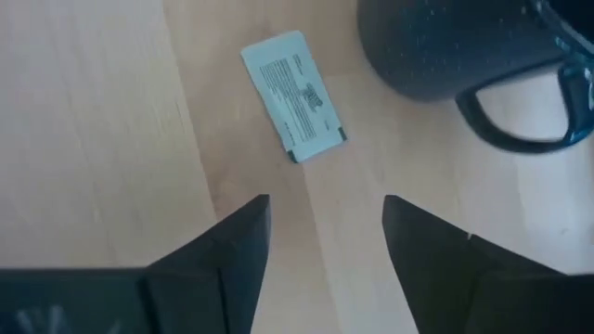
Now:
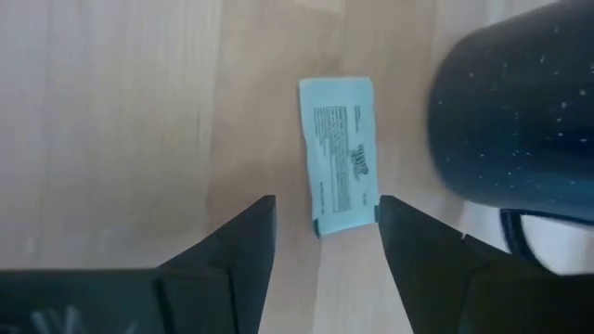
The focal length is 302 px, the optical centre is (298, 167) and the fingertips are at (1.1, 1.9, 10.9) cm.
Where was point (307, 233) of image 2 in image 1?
[286, 163]
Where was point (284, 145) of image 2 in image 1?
[246, 104]
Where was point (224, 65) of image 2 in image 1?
[180, 53]
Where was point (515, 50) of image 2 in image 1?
out of view
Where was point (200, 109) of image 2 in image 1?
[174, 95]
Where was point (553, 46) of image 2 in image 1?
out of view
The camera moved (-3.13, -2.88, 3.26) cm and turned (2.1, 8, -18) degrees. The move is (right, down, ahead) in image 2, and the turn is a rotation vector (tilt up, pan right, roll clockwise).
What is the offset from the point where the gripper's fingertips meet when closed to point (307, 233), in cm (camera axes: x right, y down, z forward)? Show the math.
In image 1: (286, 163)
Lens distortion: small
Without the rotation = (286, 163) rotated by (-2.1, -8, 18) degrees = (244, 164)
Shift in y = 164 - 233 = -69 px
Pixels from centre = 164 - 167 = -3 px
Depth = (focal length × move down - pixels from centre × move ahead) / shift = (302 × (-2.88) - (-3) × 3.26) / (-69) = (-869.76 - (-9.78)) / (-69) = -859.98 / (-69) = 12.5 cm
Right of the camera = (x - centre x) × depth / focal length = (307 - 298) × 12.5 / 302 = 0.4 cm
Down from the camera = (y - centre y) × depth / focal length = (233 - 167) × 12.5 / 302 = 2.7 cm
From the fingertips = (right, down, depth) - fingertips = (0.4, 2.7, 12.5) - (1.1, 1.9, 10.9) = (-0.7, 0.8, 1.6) cm
Would closing now pinch that exact spot? maybe
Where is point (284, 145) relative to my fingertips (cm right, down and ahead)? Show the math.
In image 1: (246, 104)
Lens distortion: small
Without the rotation = (246, 104) rotated by (-2.1, -8, 18) degrees = (224, 94)
Shift in x = 224 - 284 = -60 px
Pixels from centre = 224 - 298 = -74 px
Depth = (focal length × move right - pixels from centre × move ahead) / shift = (302 × (-3.13) - (-74) × 3.26) / (-60) = (-945.26 - (-241.24)) / (-60) = -704.02 / (-60) = 11.7 cm
Right of the camera = (x - centre x) × depth / focal length = (284 - 298) × 11.7 / 302 = -0.5 cm
Down from the camera = (y - centre y) × depth / focal length = (145 - 167) × 11.7 / 302 = -0.9 cm
From the fingertips = (right, down, depth) - fingertips = (-0.5, -0.9, 11.7) - (1.1, 1.9, 10.9) = (-1.6, -2.8, 0.8) cm
Would closing now pinch that exact spot? no
